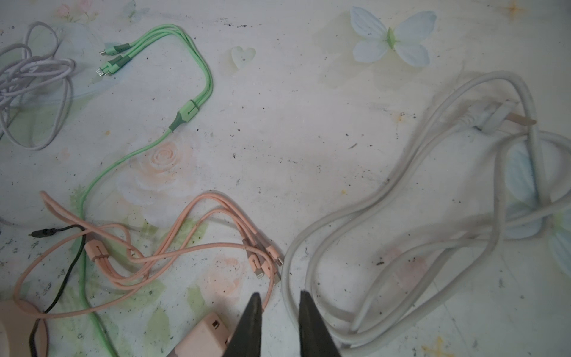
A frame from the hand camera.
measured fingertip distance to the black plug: 12 inches
